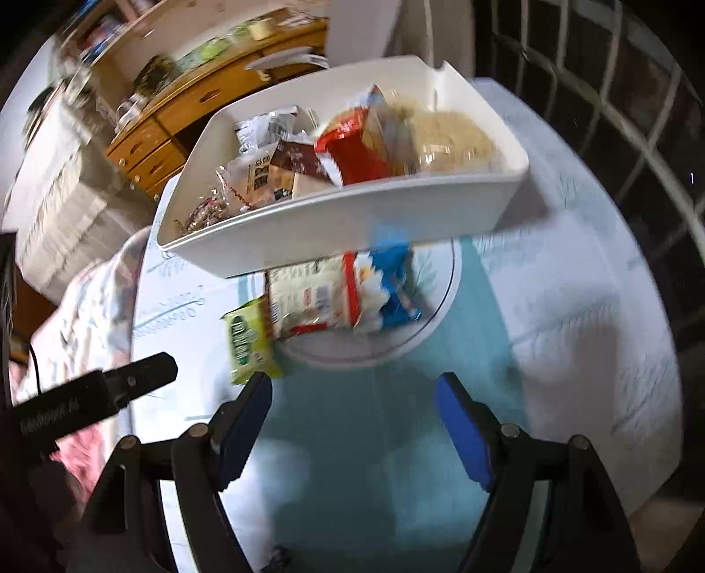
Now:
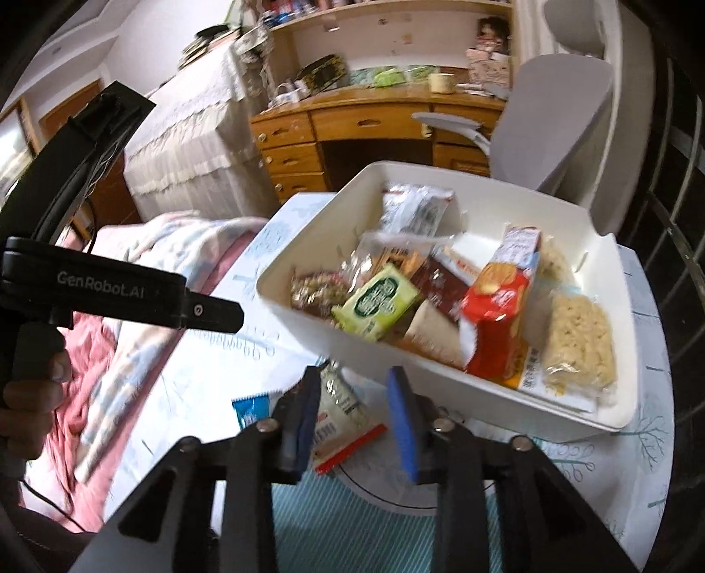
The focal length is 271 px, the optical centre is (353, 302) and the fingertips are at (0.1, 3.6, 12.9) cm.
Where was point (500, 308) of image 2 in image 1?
[345, 131]
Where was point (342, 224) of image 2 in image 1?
[207, 170]
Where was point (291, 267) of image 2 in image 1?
[176, 221]
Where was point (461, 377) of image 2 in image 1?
[339, 193]
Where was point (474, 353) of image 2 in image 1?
[342, 174]
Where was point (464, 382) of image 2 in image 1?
[343, 195]
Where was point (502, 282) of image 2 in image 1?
[345, 120]
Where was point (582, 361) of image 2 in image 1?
[452, 145]
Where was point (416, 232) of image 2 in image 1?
[272, 142]
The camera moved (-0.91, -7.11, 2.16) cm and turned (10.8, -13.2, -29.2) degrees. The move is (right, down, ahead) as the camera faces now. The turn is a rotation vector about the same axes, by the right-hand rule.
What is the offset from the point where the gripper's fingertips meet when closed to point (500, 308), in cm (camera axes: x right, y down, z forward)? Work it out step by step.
Match in image 1: (345, 131)
Lens distortion: too large to triangulate
Depth by eye ≈ 15.2 cm
Right of the camera ≈ 9.2 cm
Down from the camera ≈ 0.3 cm
Offset = (right, down, depth) - fingertips = (9.2, 0.3, 15.2) - (0.1, 3.6, 12.9) = (9.1, -3.3, 2.3) cm
Is that point where the fingertips would close? no
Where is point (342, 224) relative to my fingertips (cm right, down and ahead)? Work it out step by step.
Match in image 1: (207, 170)
Lens distortion: too large to triangulate
Depth by eye ≈ 30.7 cm
Right of the camera ≈ -1.3 cm
Down from the camera ≈ -9.2 cm
Offset = (right, down, depth) - fingertips = (-1.3, -9.2, 30.7) - (0.1, 3.6, 12.9) = (-1.4, -12.8, 17.8) cm
Is that point where the fingertips would close? no
